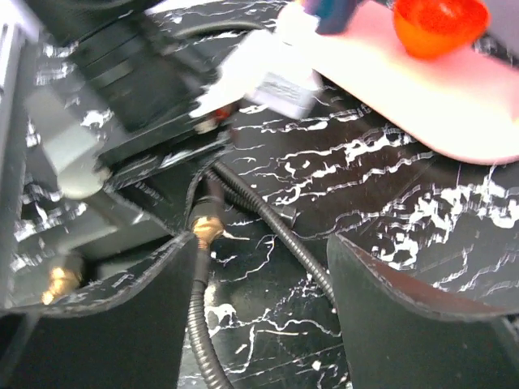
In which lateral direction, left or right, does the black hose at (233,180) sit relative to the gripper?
Left.

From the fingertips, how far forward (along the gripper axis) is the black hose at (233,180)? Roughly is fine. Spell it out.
Fifteen centimetres.

